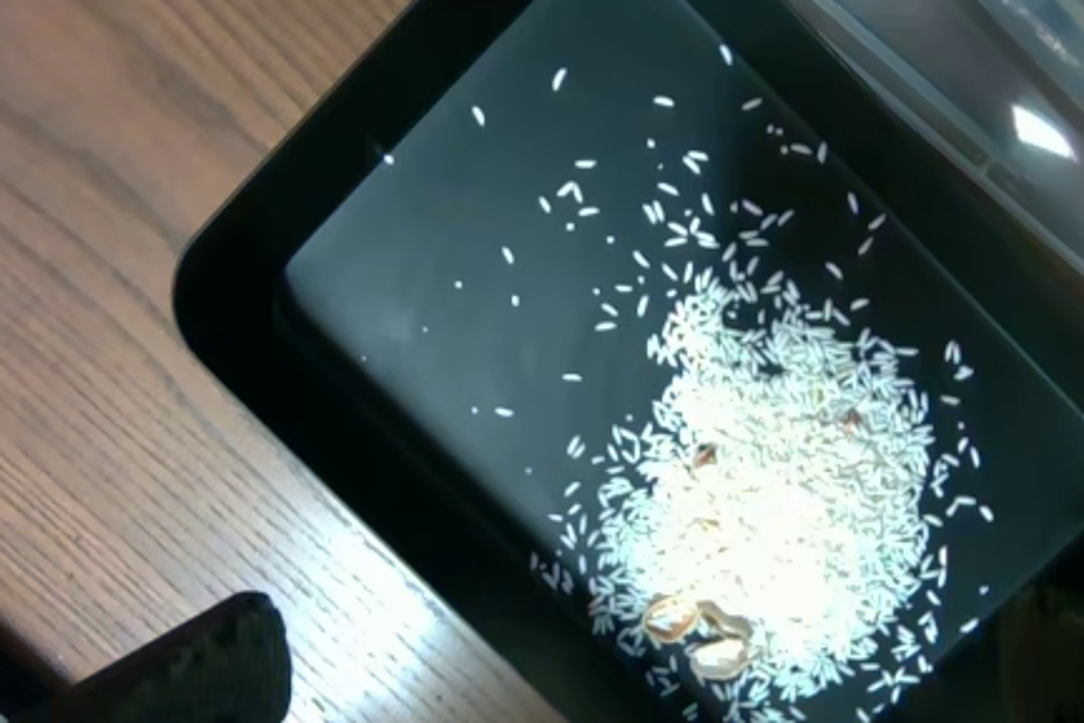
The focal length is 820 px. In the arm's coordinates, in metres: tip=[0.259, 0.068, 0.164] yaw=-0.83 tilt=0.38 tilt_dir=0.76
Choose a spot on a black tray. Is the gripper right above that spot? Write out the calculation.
Black tray: at (377, 423)
Going straight down, the gripper lands at: (640, 408)
Offset right in the picture ~ -0.089 m
Offset up in the picture ~ -0.007 m
Picture right, in the arm's axes = (cos(yaw), sin(yaw)) = (cos(-0.83), sin(-0.83)) = (0.675, -0.738)
Picture up, in the arm's axes = (-sin(yaw), cos(yaw)) = (0.738, 0.675)
Move = offset right * picture right + offset up * picture up = -0.089 * (0.675, -0.738) + (-0.007) * (0.738, 0.675) = (-0.065, 0.061) m
New position = tip + move = (0.259, 0.068) + (-0.065, 0.061) = (0.194, 0.129) m
Length of the move = sqrt((-0.065)**2 + 0.061**2) = 0.089 m
Lined up (within 0.02 m)? 0.089 >= 0.02, so no
